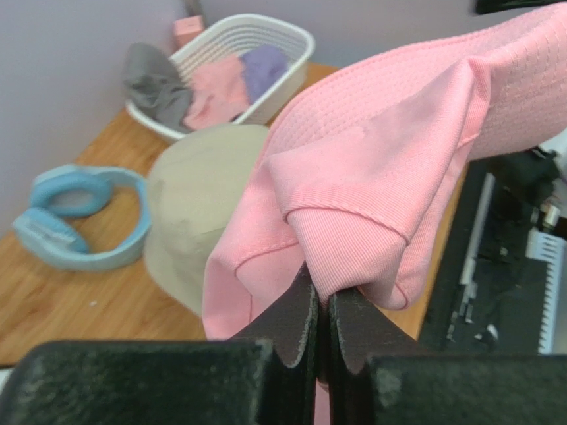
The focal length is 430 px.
Q: Say the depth of the spot at <119, 166>.
A: 84.4 cm.
Q: depth from camera for the spot at <47, 252>
A: 65.8 cm.
Q: depth from camera for the spot at <136, 344>
A: 3.6 cm.
Q: Depth of the spot at <146, 109> from the viewer?
A: 79.0 cm.
Q: Range to the spot at <193, 45>?
A: 89.2 cm.
